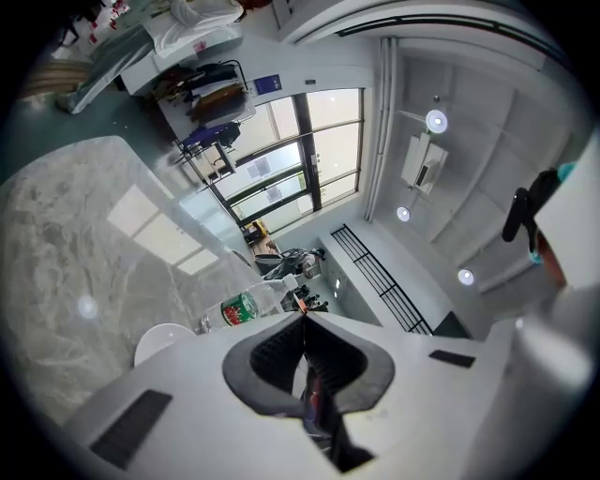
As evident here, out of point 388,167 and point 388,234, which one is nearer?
point 388,167

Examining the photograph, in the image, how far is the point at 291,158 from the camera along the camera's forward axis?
11.146 ft

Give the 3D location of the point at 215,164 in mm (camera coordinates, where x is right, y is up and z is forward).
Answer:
(-1832, 1614, 2486)

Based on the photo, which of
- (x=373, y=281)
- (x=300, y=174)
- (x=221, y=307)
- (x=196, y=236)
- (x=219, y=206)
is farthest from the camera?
(x=373, y=281)

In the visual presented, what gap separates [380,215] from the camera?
19.784ft

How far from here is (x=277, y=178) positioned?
3609mm

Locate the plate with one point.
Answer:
(158, 339)

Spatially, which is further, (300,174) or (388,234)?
(388,234)

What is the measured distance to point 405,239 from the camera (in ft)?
16.582

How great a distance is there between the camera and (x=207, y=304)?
316 mm

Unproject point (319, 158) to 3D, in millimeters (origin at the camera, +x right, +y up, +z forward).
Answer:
(486, 2365, 3711)

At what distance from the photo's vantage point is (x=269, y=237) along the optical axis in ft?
14.444

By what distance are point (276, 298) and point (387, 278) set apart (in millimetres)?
5433

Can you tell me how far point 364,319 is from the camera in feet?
17.023

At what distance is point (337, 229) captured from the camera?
235.32 inches

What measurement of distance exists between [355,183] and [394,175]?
1.532 metres

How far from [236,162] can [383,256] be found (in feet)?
18.531

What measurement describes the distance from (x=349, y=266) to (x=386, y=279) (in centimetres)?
145.4
